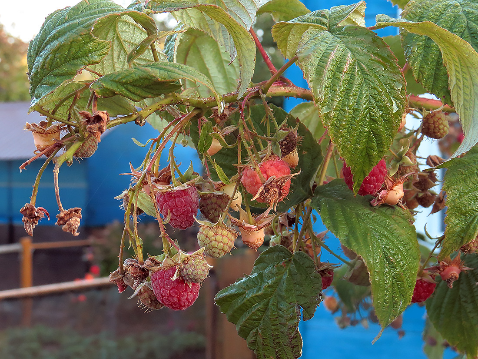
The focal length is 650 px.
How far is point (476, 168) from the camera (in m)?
0.30
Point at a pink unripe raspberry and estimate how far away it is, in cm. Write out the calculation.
Location: (173, 290)
Endpoints: (151, 276), (194, 301)
Size in pixels = √((194 - 151)² + (301 - 276)²) = 50 px
Actual size ≈ 2.1 cm
Distance from the camera = focal length · actual size / size in pixels = 650 · 2.1 / 50 = 27.3 cm
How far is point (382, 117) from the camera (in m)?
0.24
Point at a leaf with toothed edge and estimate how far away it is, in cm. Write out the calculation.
Location: (348, 83)
Endpoints: (315, 11), (381, 158)
Size in pixels = √((381 - 315)² + (158 - 11)²) = 161 px
Actual size ≈ 5.9 cm
Distance from the camera = focal length · actual size / size in pixels = 650 · 5.9 / 161 = 23.8 cm
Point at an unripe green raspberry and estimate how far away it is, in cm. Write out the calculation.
Location: (216, 239)
Endpoints: (197, 237), (234, 242)
Size in pixels = √((234 - 197)² + (242 - 237)²) = 37 px
Actual size ≈ 1.5 cm
Distance from the camera = focal length · actual size / size in pixels = 650 · 1.5 / 37 = 26.4 cm
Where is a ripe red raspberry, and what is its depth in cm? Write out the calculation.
Location: (267, 172)
Endpoints: (243, 184), (290, 173)
Size in pixels = √((290 - 243)² + (184 - 173)²) = 48 px
Actual size ≈ 2.0 cm
Distance from the camera = focal length · actual size / size in pixels = 650 · 2.0 / 48 = 27.1 cm
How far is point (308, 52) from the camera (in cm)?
24.3
